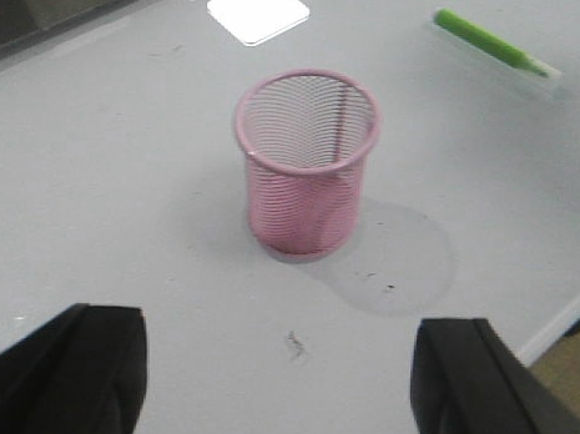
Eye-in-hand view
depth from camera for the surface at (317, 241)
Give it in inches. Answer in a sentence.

It's about 16.3 inches away.

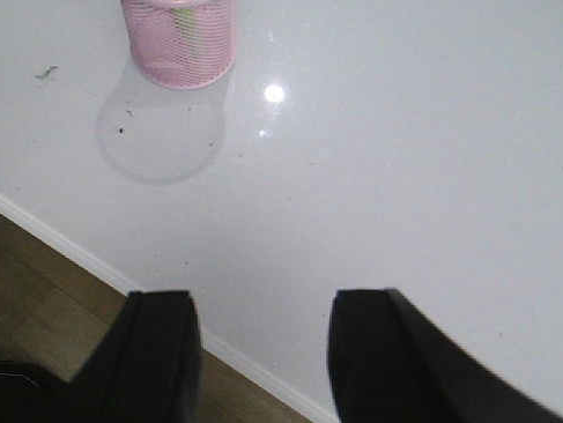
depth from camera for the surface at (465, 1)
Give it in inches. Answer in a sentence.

It's about 18.9 inches away.

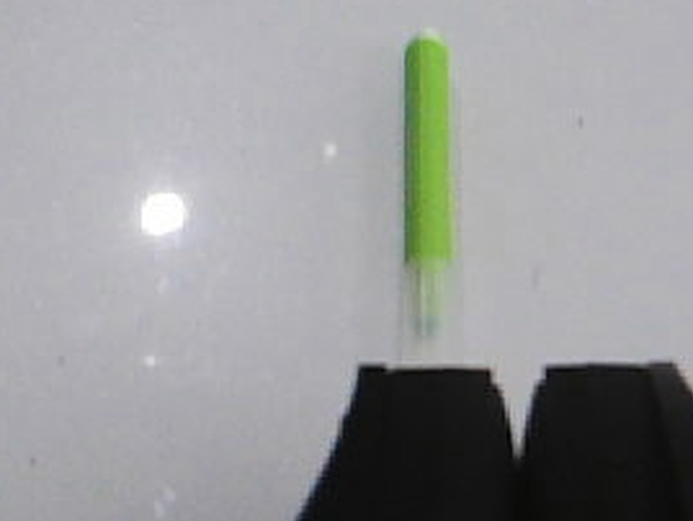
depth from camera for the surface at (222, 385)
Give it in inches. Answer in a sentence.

It's about 15.9 inches away.

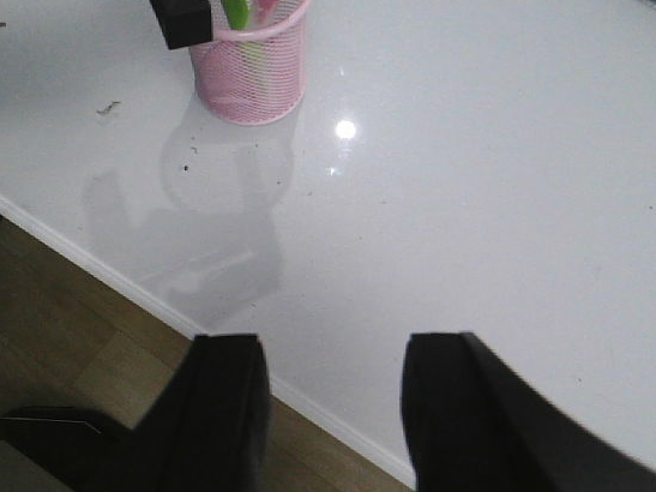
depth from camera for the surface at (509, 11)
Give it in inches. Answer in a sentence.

It's about 18.9 inches away.

